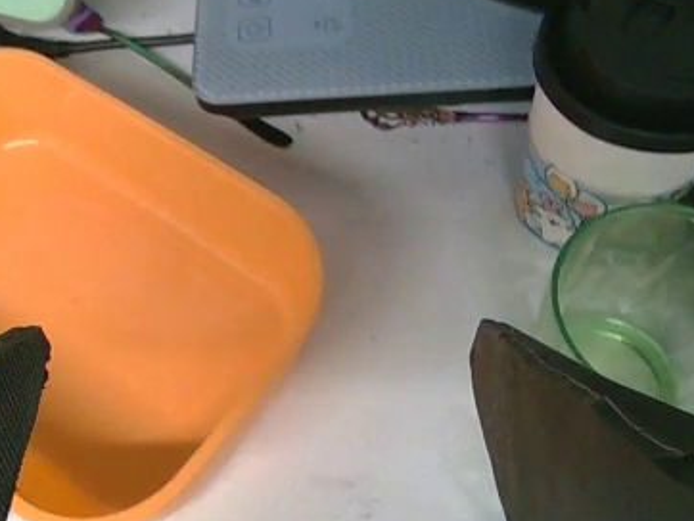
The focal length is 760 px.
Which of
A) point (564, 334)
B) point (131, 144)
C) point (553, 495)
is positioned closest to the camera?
point (553, 495)

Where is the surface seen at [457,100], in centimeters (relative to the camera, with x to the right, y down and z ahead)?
(5.5, -8.1, 39.0)

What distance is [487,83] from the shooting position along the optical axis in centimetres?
38.0

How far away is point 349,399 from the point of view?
352mm

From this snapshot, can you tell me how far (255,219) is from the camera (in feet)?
1.120

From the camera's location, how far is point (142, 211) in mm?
395

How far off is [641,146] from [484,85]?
107 mm

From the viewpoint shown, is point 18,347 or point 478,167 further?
point 478,167

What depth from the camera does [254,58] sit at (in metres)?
0.387

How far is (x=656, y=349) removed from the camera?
35.7 cm

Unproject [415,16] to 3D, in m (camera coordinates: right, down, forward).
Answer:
(0.035, -0.128, 0.400)

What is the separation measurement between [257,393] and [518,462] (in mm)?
174

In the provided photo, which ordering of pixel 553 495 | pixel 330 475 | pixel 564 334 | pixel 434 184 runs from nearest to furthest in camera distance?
pixel 553 495
pixel 564 334
pixel 330 475
pixel 434 184

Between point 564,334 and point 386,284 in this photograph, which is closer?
point 564,334

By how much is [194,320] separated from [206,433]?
5.7cm

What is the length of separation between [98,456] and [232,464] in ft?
0.204

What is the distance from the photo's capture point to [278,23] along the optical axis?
0.398m

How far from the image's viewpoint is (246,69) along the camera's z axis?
38.4cm

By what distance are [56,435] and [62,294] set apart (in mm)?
74

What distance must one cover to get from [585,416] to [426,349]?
26.3 cm

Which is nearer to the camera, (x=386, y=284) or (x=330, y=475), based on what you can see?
(x=330, y=475)

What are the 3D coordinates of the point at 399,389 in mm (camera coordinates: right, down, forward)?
(23, 60, 354)

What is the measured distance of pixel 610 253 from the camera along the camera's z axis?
1.042 feet
